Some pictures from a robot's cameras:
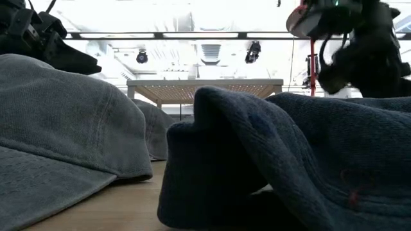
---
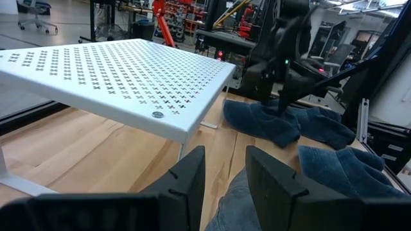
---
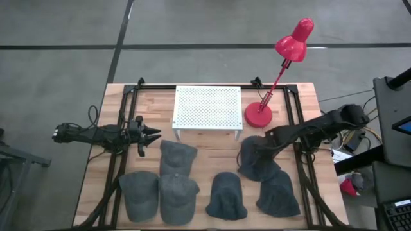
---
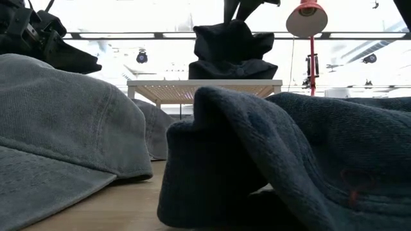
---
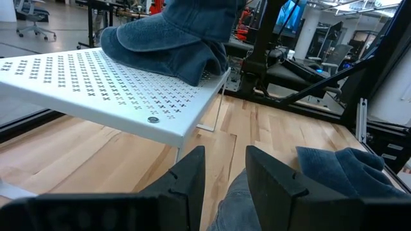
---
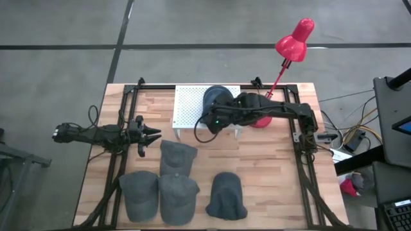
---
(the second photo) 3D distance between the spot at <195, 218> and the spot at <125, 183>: 23.2 centimeters
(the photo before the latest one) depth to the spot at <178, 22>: 29.9 centimeters
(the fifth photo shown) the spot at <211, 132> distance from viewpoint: 42.8 centimeters
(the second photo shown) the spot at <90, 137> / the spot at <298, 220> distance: 35.8 centimeters
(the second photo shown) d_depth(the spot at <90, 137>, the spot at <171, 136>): 17.1 centimeters
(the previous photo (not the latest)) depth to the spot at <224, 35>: 30.0 centimeters
